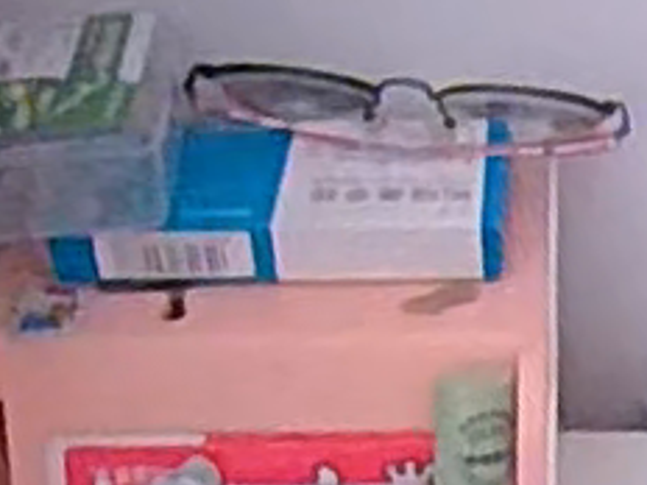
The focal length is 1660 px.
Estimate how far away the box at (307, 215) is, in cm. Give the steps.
Edges: (46, 241), (503, 235)
Physical size ≈ 13.6 cm
Size in the image = √((503 - 46)² + (241 - 235)²) = 457 px
Distance = focal length · physical size / size in the image = 1660 · 13.6 / 457 = 49.4 cm
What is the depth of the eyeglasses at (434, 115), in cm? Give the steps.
Edges: (183, 95), (632, 132)
Physical size ≈ 13.9 cm
Size in the image = √((632 - 183)² + (132 - 95)²) = 451 px
Distance = focal length · physical size / size in the image = 1660 · 13.9 / 451 = 51.2 cm
